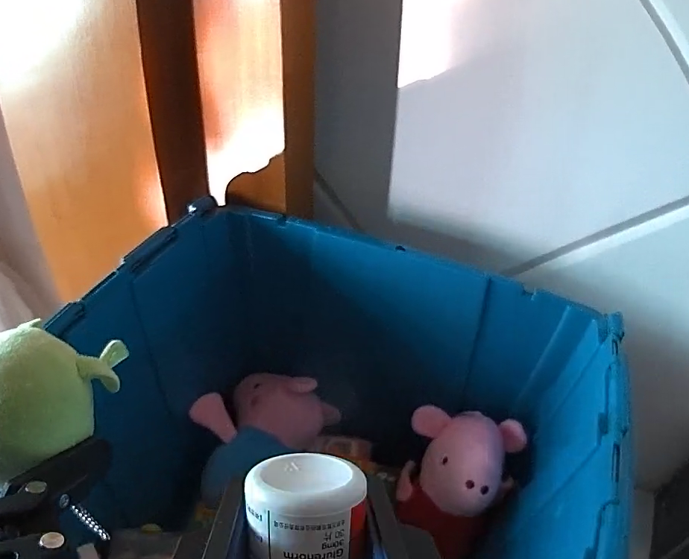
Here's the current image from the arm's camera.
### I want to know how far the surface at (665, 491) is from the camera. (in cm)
Approx. 49.2 centimetres

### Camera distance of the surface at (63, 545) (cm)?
Approx. 8.8 centimetres

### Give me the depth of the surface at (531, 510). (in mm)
Approx. 307 millimetres

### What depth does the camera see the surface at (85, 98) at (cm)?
Approx. 40.9 centimetres

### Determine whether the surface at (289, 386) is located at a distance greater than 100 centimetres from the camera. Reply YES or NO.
NO

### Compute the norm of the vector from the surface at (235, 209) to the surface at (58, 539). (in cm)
Approx. 39.8 centimetres

